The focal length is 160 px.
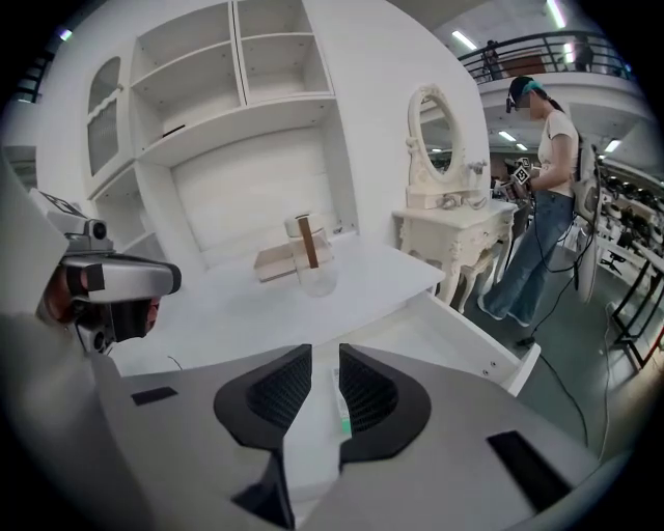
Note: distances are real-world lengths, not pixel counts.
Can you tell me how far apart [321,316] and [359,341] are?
140 mm

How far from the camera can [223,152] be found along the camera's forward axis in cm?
50.9

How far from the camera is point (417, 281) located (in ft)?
0.977

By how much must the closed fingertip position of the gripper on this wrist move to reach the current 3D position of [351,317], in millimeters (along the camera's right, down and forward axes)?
(41, 33, 149)

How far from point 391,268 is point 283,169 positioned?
62.8 cm

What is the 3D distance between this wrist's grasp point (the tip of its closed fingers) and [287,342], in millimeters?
157

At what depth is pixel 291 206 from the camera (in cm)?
70.3

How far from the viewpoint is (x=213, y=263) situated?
664 mm

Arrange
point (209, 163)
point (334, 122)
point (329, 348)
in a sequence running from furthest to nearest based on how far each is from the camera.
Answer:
point (209, 163)
point (334, 122)
point (329, 348)

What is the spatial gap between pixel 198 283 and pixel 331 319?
0.572m

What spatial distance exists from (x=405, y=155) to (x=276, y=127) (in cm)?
73.9

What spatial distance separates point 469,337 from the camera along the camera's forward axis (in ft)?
0.727

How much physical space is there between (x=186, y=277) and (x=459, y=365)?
2.770 ft

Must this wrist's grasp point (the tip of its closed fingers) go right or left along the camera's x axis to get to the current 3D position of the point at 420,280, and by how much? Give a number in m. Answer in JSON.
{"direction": "right", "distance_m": 0.192}

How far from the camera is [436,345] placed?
283 millimetres

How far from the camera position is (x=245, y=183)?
595 mm

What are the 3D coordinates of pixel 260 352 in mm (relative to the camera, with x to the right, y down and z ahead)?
(-112, 137, 222)

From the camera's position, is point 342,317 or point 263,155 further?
point 263,155

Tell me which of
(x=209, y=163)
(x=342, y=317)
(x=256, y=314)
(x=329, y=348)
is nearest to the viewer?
(x=342, y=317)

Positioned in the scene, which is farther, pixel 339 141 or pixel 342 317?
pixel 339 141

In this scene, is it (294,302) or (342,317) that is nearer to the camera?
(342,317)

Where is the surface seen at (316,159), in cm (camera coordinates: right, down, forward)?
(-6.6, -50.7, 65.5)

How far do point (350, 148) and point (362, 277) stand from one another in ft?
1.475

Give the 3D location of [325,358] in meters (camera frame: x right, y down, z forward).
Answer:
(-0.013, 0.202, 0.317)

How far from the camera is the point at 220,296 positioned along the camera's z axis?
0.395 metres

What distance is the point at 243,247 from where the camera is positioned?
0.693 metres

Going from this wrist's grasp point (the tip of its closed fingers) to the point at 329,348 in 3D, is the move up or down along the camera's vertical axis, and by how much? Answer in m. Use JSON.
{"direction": "down", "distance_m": 0.137}
